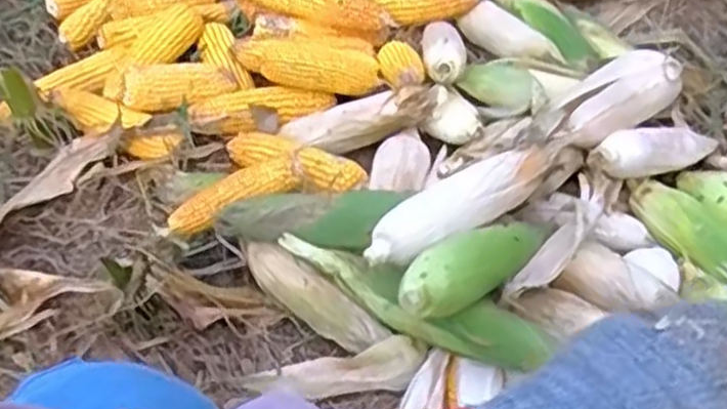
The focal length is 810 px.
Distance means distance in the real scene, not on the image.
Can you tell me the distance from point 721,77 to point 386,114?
50.8 cm

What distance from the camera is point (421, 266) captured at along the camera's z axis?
77.9 centimetres

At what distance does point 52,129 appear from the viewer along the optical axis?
109.5 centimetres

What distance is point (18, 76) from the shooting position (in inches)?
43.30

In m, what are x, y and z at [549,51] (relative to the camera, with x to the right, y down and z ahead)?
(0.284, -0.233, 1.237)

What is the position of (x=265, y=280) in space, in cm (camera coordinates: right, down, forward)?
(-11.5, 8.9, 94.7)

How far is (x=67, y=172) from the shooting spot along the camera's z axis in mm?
1053

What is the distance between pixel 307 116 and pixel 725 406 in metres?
0.941

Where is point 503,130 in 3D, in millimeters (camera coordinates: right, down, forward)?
(187, -98, 1081)

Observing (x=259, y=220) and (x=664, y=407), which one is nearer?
(x=664, y=407)

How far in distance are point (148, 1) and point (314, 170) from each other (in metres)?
0.483

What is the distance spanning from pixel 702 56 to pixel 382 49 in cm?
49.0

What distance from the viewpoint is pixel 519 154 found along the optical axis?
903 mm

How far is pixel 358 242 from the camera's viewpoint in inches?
36.83

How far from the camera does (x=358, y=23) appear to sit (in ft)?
4.108

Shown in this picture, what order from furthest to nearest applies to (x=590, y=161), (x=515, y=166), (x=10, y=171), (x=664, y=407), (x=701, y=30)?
(x=701, y=30), (x=10, y=171), (x=590, y=161), (x=515, y=166), (x=664, y=407)

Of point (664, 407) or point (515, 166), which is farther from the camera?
point (515, 166)

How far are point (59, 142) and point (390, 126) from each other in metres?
0.455

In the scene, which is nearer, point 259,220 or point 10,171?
point 259,220

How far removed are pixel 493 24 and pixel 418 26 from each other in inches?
4.79

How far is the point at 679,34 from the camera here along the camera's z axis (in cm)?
128.1

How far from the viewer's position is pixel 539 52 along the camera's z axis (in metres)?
1.235

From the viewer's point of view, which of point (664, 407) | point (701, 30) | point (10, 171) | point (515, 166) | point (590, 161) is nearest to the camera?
point (664, 407)
